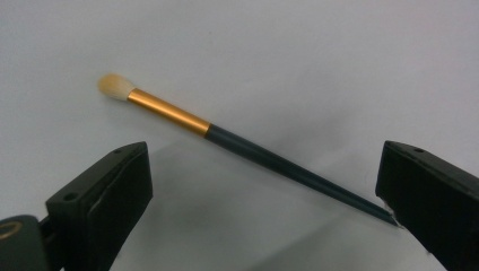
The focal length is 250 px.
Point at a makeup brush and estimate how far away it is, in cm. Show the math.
Position in the image: (243, 148)
Endpoints: (99, 79), (378, 205)
Apparent size = sqrt((378 - 99)**2 + (205 - 79)**2) = 306 px
Physical size ~ 14.6 cm
Depth = focal length * physical size / apparent size = 250 * 14.6 / 306 = 11.9 cm
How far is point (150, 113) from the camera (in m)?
0.11
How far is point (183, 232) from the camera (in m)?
0.11
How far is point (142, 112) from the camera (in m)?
0.11
